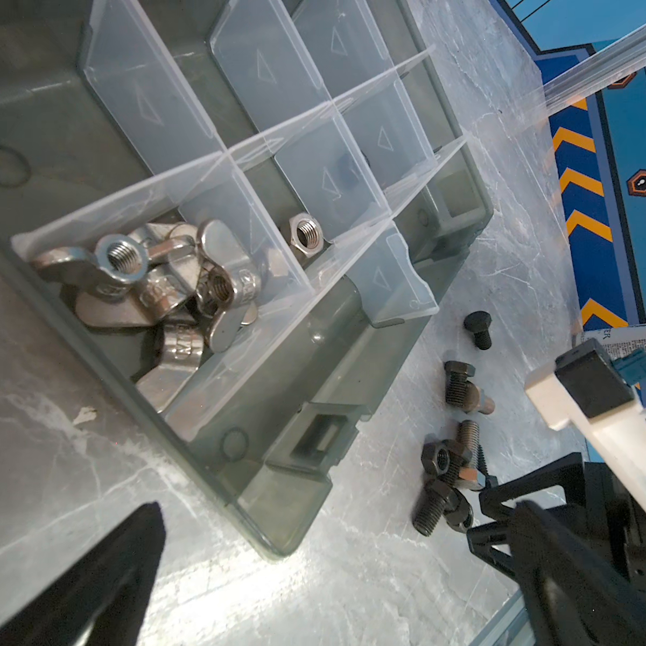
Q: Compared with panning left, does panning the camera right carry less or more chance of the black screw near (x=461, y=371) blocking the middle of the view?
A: more
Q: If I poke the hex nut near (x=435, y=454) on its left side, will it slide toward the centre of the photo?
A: no
